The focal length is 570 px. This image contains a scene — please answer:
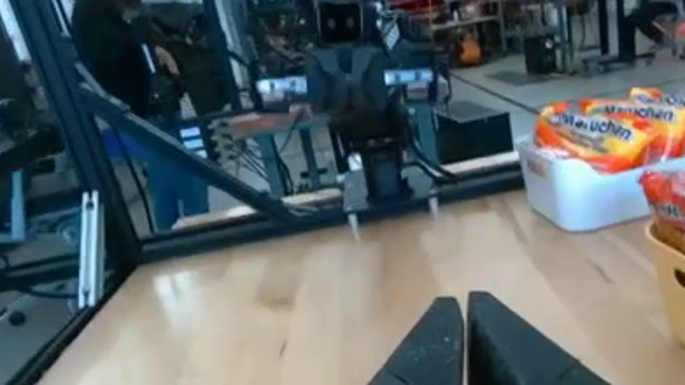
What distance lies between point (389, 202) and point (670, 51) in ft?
14.883

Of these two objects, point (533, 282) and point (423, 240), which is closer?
point (533, 282)

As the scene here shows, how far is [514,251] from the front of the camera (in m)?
0.568

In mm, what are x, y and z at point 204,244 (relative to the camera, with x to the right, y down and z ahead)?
(-183, 71, 784)

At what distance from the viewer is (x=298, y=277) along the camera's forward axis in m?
0.627

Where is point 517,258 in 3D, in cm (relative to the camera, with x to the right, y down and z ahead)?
(17.5, 6.5, 55.0)

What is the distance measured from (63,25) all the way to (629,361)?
0.703 meters

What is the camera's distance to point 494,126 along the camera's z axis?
6.877 ft

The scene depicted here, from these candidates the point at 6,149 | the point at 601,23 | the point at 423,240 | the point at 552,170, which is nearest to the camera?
the point at 552,170

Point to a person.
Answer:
(118, 25)

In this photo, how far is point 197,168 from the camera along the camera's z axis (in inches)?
29.85

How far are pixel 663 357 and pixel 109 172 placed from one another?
2.188 ft

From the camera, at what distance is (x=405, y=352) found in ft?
0.264

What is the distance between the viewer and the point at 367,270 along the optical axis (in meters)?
0.602

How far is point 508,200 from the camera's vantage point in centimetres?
71.4

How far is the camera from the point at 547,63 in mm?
4624

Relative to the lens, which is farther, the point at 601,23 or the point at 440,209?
the point at 601,23

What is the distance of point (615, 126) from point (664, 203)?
240 mm
